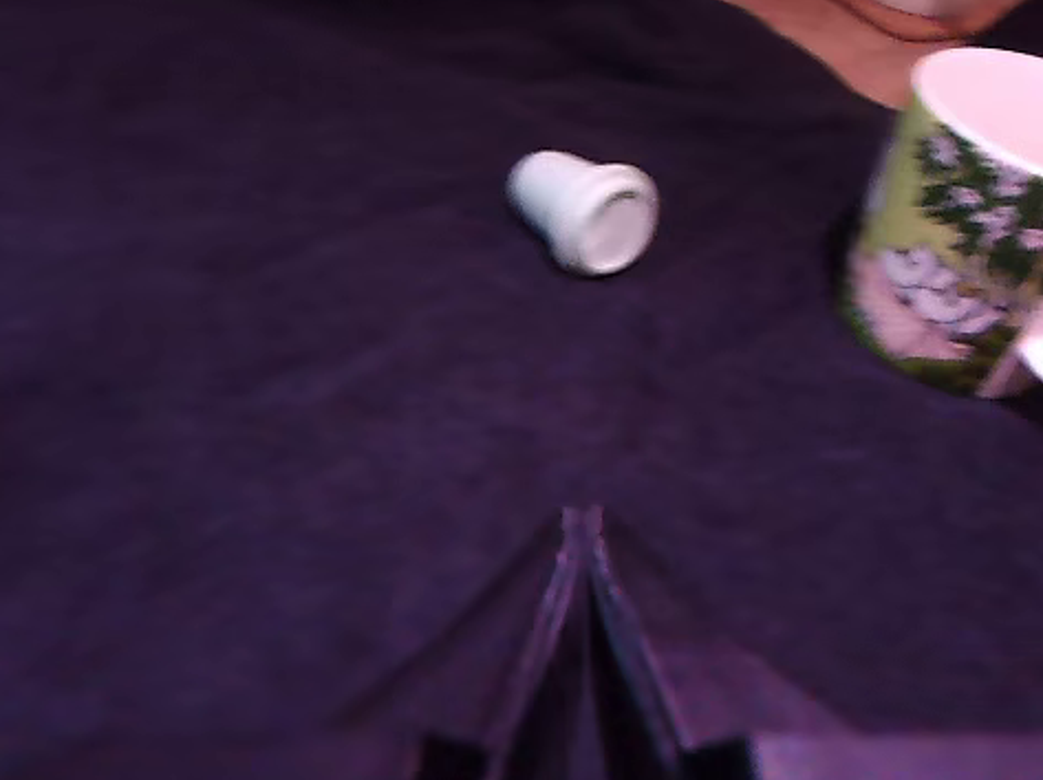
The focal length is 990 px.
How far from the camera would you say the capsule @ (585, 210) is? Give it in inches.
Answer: Approx. 11.8 in
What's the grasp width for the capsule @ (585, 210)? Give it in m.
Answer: Approx. 0.047 m
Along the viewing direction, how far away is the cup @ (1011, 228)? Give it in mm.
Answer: Approx. 267 mm
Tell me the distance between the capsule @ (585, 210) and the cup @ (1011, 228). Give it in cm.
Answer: Approx. 11.7 cm
